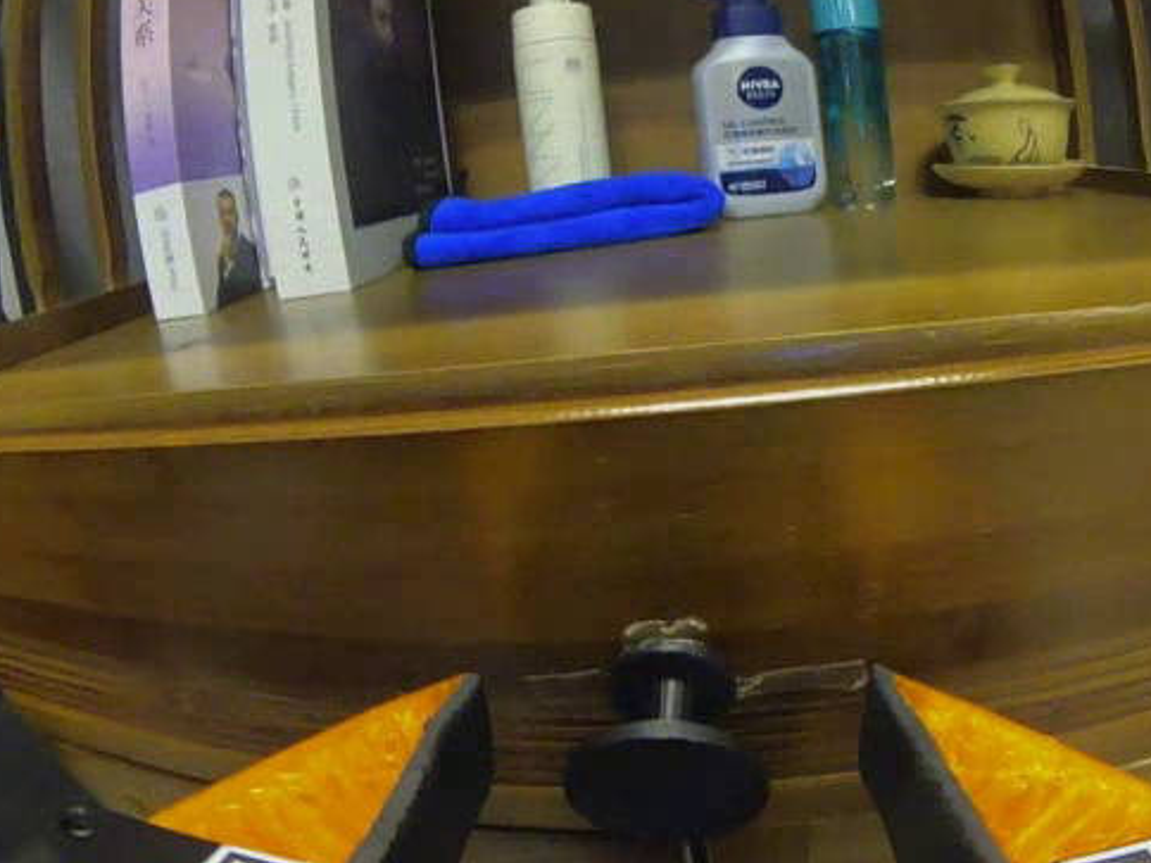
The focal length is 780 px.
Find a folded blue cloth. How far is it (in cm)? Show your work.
Location: (567, 217)
Opposite edges: (419, 237), (720, 197)
Span in the image = √((720 - 419)² + (237 - 197)²) = 304 px
Physical span ≈ 13.3 cm
Depth = focal length × physical span / span in the image = 780 × 13.3 / 304 = 34.1 cm
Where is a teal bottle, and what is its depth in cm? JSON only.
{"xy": [850, 91], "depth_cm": 37.0}
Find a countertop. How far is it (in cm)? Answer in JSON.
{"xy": [812, 317], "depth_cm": 16.9}
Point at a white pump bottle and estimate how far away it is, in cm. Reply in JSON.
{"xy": [557, 67], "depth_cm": 35.9}
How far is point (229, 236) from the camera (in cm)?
30.5
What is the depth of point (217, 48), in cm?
27.9
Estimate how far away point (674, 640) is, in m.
0.155
